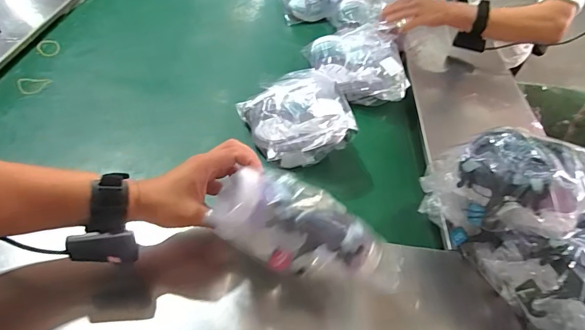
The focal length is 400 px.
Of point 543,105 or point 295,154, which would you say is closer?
point 295,154

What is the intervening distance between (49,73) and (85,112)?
0.13 metres

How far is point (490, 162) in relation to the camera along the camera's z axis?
475mm

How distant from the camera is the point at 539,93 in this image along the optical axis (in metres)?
1.09

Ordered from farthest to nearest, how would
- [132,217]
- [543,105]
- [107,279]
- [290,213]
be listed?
[543,105] > [107,279] > [132,217] > [290,213]

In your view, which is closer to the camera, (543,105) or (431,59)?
(431,59)

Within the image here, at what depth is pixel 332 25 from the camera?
1.02m

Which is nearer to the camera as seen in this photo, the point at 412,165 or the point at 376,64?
the point at 412,165

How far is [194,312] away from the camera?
1.471 feet

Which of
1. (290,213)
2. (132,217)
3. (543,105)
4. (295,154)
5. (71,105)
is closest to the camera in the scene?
(290,213)

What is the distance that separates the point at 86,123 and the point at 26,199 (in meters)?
0.35

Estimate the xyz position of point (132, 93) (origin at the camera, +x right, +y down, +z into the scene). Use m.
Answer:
(-0.318, -0.143, 0.791)

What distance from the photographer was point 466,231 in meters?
0.54

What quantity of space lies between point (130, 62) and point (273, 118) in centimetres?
39.4

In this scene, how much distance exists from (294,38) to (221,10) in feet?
0.75

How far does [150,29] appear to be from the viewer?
96.2 cm

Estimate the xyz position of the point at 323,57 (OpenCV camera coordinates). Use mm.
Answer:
(65, -226, 835)

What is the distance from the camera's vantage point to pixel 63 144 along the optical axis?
0.67m

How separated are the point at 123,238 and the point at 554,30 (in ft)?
3.10

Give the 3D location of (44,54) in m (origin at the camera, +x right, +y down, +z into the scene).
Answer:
(-0.507, -0.225, 0.812)

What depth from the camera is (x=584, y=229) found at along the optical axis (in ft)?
1.47

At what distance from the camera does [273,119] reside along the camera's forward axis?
2.211 ft

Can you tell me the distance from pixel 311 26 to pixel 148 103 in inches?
19.06
